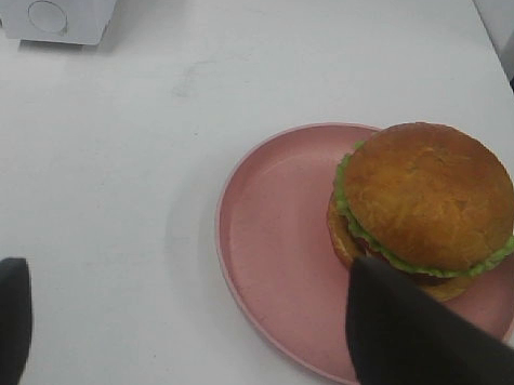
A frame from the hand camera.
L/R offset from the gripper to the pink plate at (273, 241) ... Right 6 cm
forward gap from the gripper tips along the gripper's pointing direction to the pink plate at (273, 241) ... 24 cm
